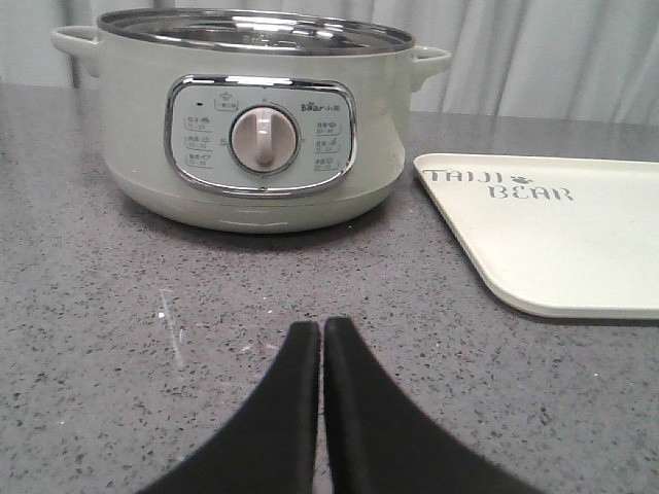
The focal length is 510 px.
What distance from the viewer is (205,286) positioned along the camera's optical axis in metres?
0.32

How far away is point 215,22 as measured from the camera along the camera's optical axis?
19.20 inches

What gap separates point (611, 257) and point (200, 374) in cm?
29.9

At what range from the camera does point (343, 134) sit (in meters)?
0.33

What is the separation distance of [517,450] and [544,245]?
0.20m

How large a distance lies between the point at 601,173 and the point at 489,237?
0.24 m

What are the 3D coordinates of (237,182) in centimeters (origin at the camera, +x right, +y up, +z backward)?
(-5.0, 2.7, -32.0)

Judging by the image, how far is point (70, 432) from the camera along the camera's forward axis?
8.50 inches

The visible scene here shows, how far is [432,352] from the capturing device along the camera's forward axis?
27.5cm

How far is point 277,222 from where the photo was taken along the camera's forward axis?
0.35 meters

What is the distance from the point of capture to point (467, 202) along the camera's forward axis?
0.45m

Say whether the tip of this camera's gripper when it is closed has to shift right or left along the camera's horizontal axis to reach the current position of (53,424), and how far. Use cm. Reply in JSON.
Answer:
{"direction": "left", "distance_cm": 11.3}

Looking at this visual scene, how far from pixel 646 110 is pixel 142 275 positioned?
79.2cm

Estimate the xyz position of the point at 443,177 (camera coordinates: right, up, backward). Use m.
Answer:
(0.123, 0.047, -0.499)

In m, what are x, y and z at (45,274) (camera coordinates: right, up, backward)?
(-0.167, -0.030, -0.317)

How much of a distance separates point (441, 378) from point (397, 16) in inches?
22.91

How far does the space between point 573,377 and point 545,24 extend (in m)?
0.60

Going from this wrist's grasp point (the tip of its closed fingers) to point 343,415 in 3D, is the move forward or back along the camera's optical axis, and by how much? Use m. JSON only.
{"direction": "back", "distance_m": 0.041}

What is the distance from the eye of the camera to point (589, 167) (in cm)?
54.7

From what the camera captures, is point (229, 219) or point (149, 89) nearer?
point (149, 89)

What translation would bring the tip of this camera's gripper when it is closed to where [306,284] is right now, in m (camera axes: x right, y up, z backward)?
(-0.007, -0.008, -0.204)

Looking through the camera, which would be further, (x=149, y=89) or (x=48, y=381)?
(x=149, y=89)

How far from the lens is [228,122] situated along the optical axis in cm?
30.6

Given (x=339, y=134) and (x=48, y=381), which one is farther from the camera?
(x=339, y=134)

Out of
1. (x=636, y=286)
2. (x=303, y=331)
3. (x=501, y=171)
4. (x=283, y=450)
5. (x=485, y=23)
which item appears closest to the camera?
(x=283, y=450)

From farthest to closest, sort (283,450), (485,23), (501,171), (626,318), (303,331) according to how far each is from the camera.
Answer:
(485,23) > (501,171) > (626,318) > (303,331) > (283,450)

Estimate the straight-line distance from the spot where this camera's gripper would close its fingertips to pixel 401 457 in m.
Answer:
0.06
